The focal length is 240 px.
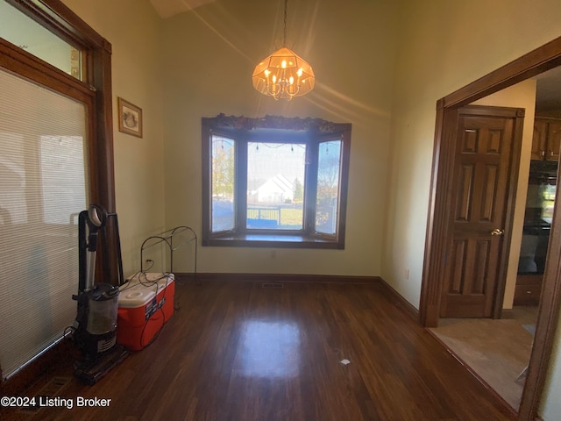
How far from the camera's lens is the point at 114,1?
7.21 feet

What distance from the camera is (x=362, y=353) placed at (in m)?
2.01

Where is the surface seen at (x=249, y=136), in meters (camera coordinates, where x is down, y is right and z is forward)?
(-1.14, -0.48, 3.67)

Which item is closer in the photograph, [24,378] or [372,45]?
[24,378]

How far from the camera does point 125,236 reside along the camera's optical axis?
8.16 ft

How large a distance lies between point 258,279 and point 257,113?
2307mm

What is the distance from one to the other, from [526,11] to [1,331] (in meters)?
3.76

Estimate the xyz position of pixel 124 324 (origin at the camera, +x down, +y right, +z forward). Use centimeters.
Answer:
(90, -123, 190)

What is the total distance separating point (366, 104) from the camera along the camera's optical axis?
10.7ft

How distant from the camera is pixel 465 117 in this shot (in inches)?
95.6

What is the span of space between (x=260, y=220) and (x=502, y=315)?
320cm

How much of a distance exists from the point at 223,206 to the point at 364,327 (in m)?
2.41

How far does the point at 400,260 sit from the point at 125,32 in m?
3.89

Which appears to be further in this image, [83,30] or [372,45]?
[372,45]

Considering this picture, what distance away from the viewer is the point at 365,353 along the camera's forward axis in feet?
6.63

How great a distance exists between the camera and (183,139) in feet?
10.6

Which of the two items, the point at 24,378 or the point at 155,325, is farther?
the point at 155,325

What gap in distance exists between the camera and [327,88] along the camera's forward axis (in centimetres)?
322

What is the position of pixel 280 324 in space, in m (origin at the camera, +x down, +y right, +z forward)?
(1.14, 0.00, 2.41)

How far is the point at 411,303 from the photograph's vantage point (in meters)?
2.67

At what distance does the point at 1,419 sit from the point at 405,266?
135 inches

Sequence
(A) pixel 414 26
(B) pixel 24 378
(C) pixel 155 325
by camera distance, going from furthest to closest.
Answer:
(A) pixel 414 26 > (C) pixel 155 325 > (B) pixel 24 378

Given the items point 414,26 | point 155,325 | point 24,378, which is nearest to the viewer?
point 24,378
